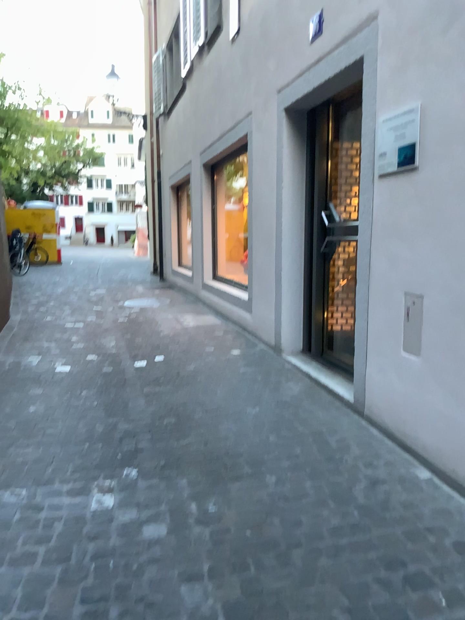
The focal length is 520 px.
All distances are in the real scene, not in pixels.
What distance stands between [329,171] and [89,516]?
2.97m

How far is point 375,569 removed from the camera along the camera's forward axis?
6.04 ft

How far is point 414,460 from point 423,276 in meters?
0.93

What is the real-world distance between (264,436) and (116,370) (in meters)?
1.78

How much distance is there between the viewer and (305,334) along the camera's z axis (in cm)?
438

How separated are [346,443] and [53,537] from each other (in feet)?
5.11

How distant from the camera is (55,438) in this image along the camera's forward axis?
2965 millimetres

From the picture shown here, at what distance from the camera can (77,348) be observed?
4.97 m

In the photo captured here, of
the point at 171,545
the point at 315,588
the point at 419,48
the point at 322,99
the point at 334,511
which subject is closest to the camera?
the point at 315,588

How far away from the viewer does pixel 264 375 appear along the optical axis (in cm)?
409

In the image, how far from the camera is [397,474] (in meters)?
2.49

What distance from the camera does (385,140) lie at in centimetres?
273

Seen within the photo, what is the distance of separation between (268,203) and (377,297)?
189cm

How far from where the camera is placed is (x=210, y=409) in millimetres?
3400

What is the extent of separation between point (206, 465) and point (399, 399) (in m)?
1.07

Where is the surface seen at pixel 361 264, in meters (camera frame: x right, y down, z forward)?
(0.73, -0.22, 2.90)

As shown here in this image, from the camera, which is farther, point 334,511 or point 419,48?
point 419,48

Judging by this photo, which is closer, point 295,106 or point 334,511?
point 334,511

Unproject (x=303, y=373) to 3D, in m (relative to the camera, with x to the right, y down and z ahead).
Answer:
(0.57, 0.55, 4.09)

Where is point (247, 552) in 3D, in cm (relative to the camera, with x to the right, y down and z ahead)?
(6, 95, 196)

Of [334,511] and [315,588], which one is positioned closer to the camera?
[315,588]

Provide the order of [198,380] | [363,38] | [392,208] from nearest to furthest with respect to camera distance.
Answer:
[392,208] < [363,38] < [198,380]

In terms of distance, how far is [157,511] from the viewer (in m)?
2.24
